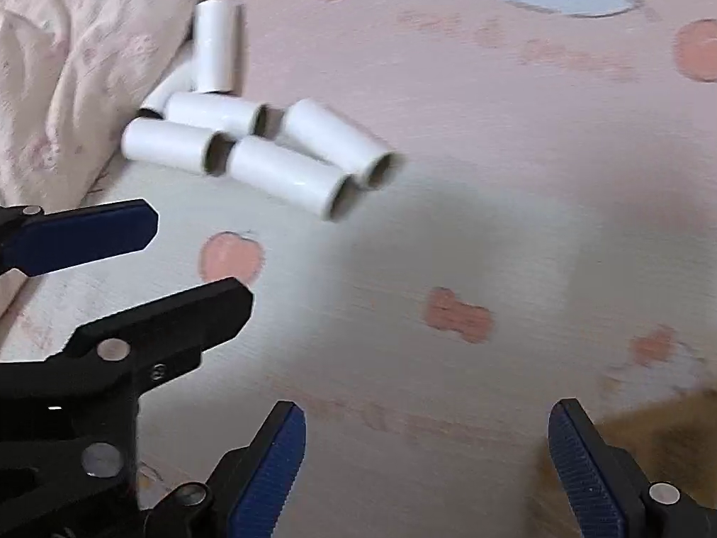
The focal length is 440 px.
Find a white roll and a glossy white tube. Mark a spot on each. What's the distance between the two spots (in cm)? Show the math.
White roll: at (265, 165), depth ≈ 32.7 cm
Glossy white tube: at (237, 118), depth ≈ 33.4 cm
Gap across the image ≈ 5.9 cm
Depth gap = 33.4 - 32.7 = 0.7 cm
Straight-line distance = √(gap across the image² + depth gap²) = √(5.9² + 0.7²) = 5.9 cm
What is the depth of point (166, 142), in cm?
31.6
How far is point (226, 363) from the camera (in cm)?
29.9
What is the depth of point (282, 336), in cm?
32.1
